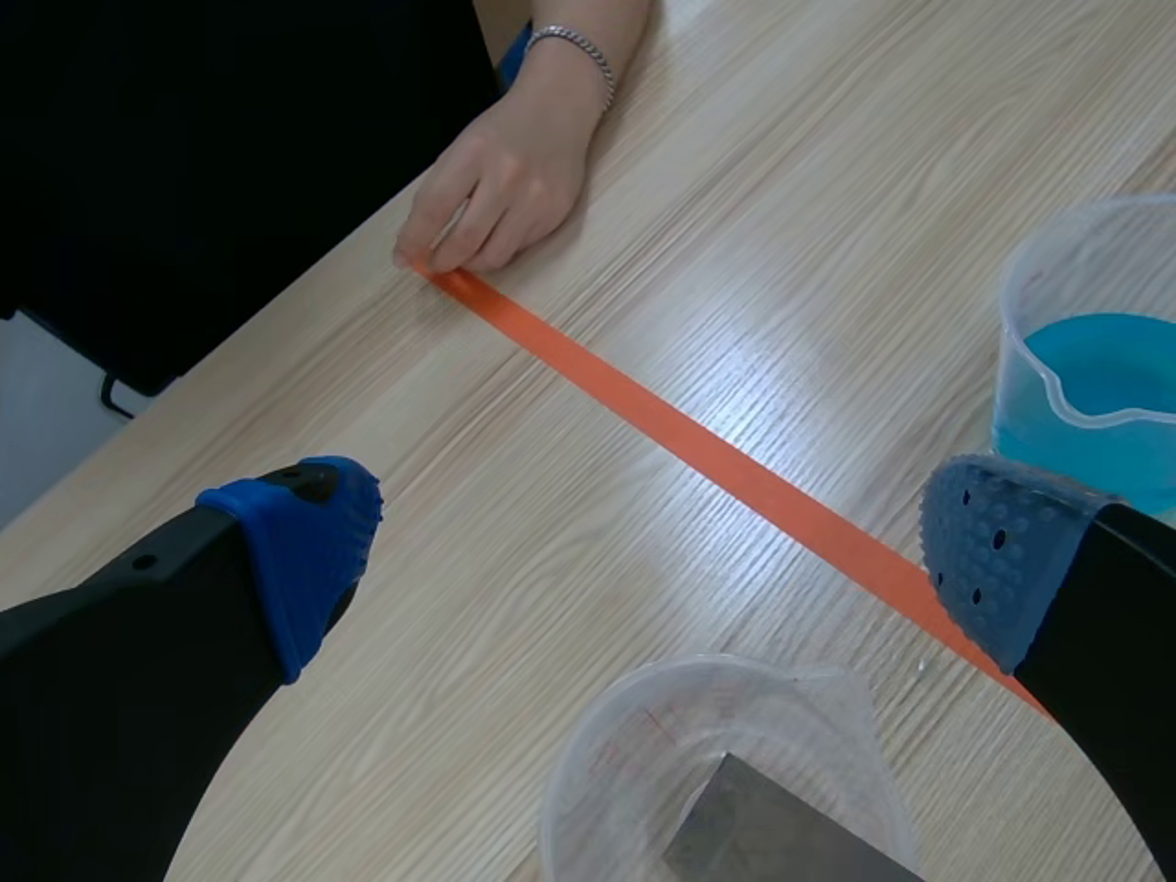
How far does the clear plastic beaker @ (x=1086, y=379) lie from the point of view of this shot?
28.1 cm
